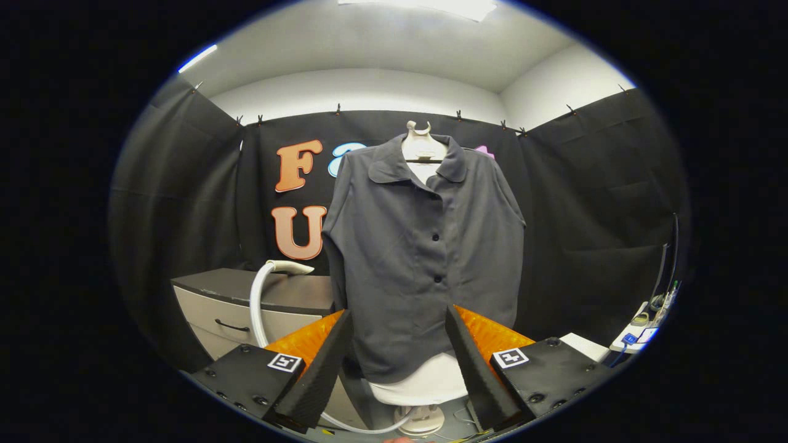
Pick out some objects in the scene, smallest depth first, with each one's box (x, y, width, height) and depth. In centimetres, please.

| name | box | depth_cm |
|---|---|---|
| dark gray shirt | [322, 134, 203, 249] | 40.5 |
| white garment steamer | [249, 260, 167, 174] | 55.4 |
| black curtain | [236, 111, 281, 165] | 93.9 |
| orange letter F | [275, 140, 48, 53] | 95.3 |
| blue letter | [328, 143, 38, 35] | 98.7 |

